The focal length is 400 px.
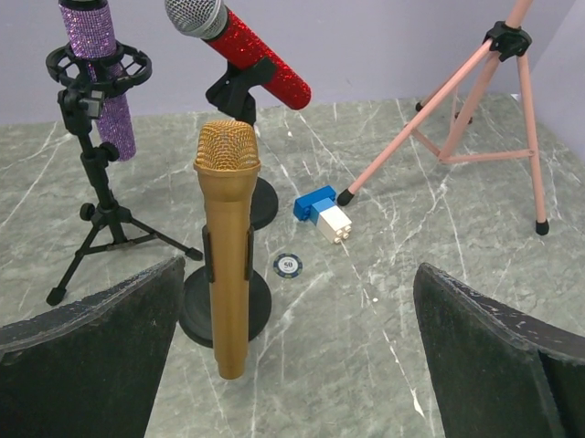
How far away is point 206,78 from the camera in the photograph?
2.331 feet

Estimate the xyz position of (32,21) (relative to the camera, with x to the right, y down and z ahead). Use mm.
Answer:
(-368, -281, 577)

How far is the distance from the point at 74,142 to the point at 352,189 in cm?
45.3

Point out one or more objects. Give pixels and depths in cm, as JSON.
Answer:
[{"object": "red microphone", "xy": [243, 46], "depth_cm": 40.2}, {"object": "gold microphone", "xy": [228, 246], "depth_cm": 31.6}, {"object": "small chip", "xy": [288, 265], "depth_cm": 54.4}, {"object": "worktop", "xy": [440, 237], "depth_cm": 61.2}, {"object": "blue-and-white block", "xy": [323, 212], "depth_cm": 57.4}, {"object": "black tripod", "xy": [108, 216], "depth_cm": 46.7}]

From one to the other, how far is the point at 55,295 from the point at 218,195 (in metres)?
0.297

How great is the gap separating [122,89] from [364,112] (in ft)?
1.713

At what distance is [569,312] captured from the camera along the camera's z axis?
546 millimetres

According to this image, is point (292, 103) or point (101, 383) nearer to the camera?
point (101, 383)

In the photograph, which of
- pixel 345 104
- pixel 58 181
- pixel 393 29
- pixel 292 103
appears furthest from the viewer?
pixel 345 104

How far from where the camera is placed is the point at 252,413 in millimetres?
419

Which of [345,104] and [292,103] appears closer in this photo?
[292,103]

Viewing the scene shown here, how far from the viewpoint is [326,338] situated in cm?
48.3

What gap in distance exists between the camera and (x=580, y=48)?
80.5 centimetres

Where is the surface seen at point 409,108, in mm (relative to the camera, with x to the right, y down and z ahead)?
(257, -242, 847)

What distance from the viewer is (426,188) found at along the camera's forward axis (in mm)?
683

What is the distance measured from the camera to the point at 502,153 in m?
0.602

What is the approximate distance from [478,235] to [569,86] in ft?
1.646

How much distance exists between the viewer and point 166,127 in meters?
0.706
